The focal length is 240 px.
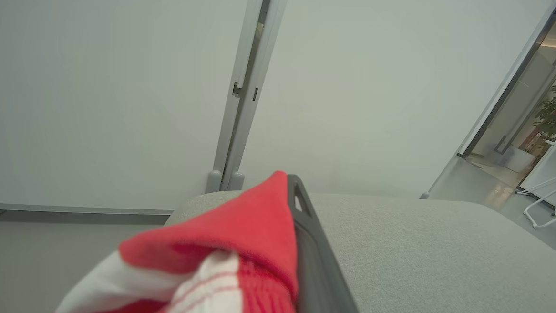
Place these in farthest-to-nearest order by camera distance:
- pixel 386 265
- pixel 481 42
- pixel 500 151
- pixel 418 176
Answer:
pixel 500 151 > pixel 418 176 > pixel 481 42 > pixel 386 265

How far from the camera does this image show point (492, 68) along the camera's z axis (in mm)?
858

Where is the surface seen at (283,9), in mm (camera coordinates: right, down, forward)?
(13, -351, 559)

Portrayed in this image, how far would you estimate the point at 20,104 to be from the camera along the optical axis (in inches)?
18.59

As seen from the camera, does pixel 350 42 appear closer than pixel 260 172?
Yes

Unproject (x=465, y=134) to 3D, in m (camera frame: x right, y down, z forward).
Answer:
(0.795, -0.094, 0.976)

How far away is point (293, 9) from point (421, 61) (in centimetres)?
46.3

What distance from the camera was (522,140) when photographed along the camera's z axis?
10.774ft

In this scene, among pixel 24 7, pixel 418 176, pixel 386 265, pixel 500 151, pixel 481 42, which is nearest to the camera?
pixel 386 265

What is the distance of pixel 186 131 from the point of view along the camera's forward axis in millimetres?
620

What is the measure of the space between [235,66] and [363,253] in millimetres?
501

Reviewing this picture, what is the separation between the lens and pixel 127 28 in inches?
18.87

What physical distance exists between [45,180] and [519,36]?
158.5cm

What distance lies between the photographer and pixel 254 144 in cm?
70.4

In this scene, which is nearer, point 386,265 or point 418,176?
point 386,265

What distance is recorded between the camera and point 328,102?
0.714m

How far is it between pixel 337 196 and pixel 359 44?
43.4 cm

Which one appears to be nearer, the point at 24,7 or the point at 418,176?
the point at 24,7

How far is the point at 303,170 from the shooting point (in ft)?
2.649

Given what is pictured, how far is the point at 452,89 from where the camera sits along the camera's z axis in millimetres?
846

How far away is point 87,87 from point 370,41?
720mm

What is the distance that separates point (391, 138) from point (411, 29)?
14.03 inches

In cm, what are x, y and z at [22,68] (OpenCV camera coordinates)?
(-52.1, -17.9, 44.8)
